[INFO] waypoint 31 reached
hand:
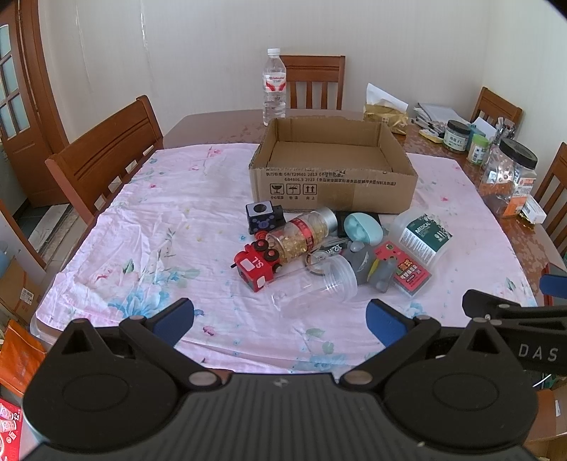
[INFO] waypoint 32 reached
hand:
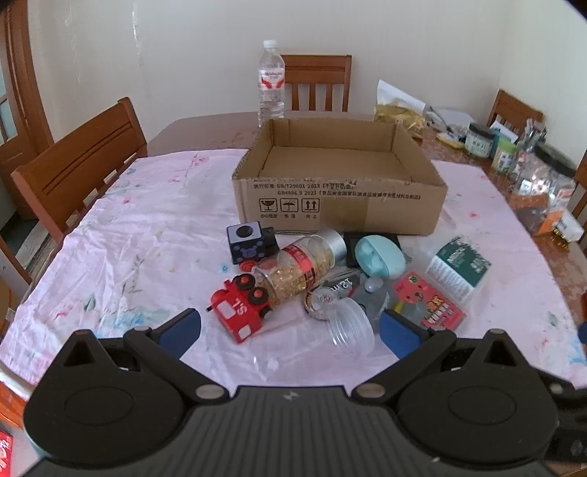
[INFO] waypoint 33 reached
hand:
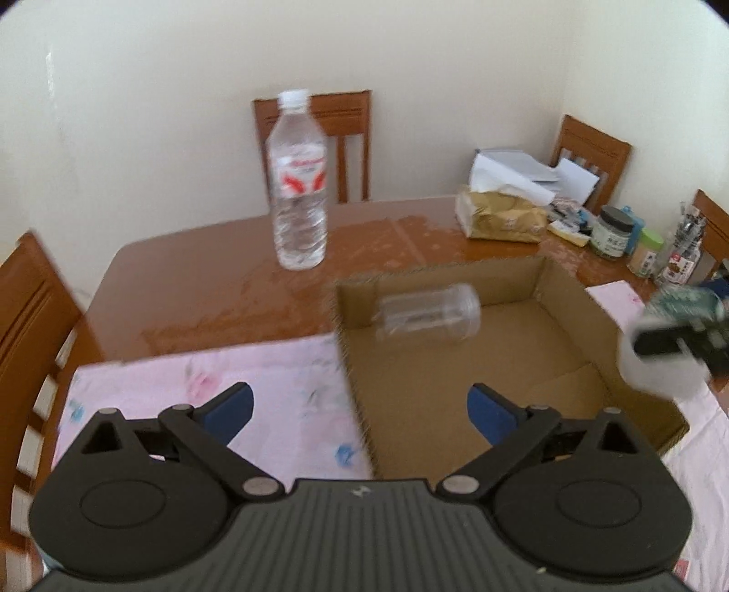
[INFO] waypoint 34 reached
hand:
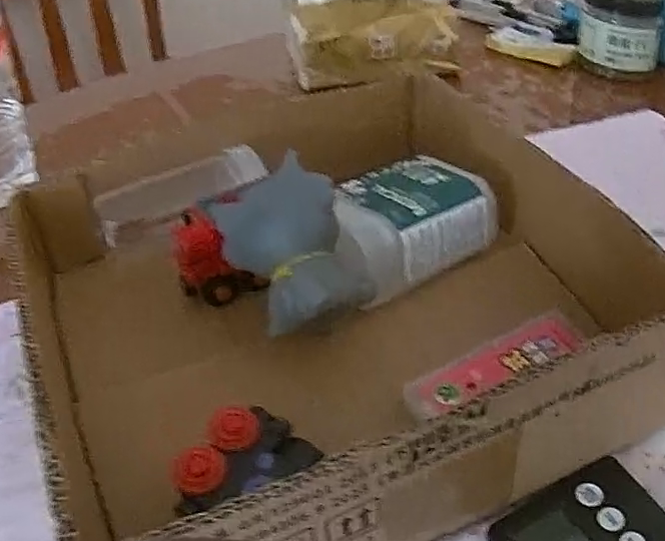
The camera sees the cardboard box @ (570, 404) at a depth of 9.8 inches.
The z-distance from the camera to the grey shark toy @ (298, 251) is 12.3 inches.
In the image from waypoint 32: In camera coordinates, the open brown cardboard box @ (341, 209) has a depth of 12.0 inches.
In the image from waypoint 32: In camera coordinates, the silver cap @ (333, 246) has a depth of 10.6 inches.
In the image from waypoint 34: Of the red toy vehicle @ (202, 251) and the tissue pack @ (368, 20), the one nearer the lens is the red toy vehicle.
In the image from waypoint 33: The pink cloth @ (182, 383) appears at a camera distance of 11.2 inches.
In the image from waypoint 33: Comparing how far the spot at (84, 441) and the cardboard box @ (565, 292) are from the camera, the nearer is the spot at (84, 441).
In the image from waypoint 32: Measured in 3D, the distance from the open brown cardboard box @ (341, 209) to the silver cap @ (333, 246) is 2.3 inches.
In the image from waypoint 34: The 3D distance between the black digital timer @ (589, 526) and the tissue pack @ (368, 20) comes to 17.2 inches.
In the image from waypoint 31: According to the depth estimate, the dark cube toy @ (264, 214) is 13.3 inches from the camera.
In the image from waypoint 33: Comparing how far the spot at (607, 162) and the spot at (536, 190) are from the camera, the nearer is the spot at (536, 190).
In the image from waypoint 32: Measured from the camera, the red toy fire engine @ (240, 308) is 9.0 inches away.
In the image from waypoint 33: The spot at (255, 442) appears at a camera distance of 9.8 inches.
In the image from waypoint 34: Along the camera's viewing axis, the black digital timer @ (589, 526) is 10.4 inches out.
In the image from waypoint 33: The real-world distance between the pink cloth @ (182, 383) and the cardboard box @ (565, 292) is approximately 15.7 inches.
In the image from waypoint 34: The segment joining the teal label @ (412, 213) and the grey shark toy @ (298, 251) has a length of 2.4 inches.
